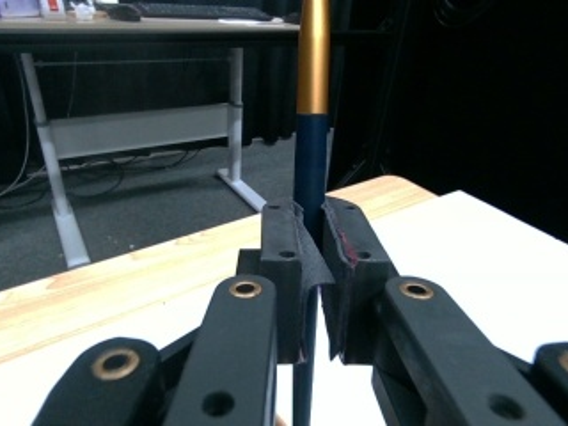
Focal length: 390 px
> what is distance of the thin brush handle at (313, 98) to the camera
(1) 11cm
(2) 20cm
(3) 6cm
1
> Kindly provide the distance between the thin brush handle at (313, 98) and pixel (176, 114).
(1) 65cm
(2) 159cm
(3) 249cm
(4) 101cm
2
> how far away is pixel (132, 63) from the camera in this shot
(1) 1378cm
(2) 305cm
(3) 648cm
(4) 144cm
4
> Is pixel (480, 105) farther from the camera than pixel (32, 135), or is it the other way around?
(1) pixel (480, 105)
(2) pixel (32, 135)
2
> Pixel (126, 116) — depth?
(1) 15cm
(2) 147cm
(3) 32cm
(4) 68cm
2
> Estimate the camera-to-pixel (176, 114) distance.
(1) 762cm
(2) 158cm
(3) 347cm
2
